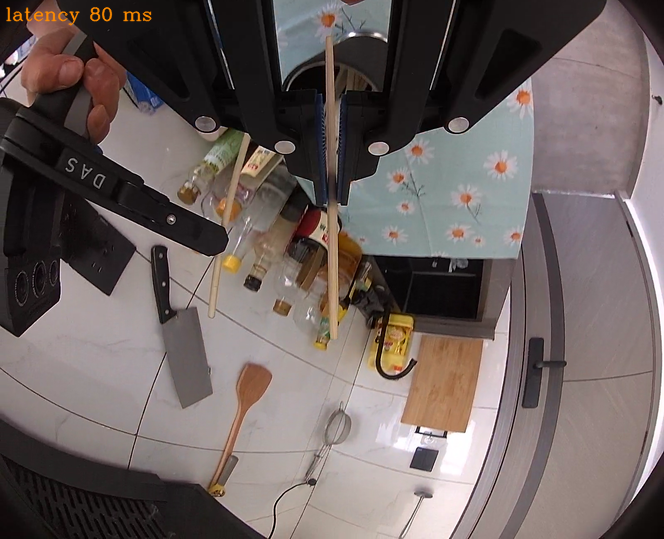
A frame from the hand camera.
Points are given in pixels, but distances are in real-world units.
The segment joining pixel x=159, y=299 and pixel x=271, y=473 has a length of 61.6 cm.
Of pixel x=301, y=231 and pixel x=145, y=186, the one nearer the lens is pixel x=145, y=186.
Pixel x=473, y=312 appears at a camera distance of 83.4 cm.
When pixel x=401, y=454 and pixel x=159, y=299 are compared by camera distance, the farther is pixel x=401, y=454.
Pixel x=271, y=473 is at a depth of 55.3 cm.
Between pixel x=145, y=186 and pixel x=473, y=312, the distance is 99.0 cm.
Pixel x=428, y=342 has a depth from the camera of 92.2 cm.
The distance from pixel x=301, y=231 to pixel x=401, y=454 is 85.3 cm.
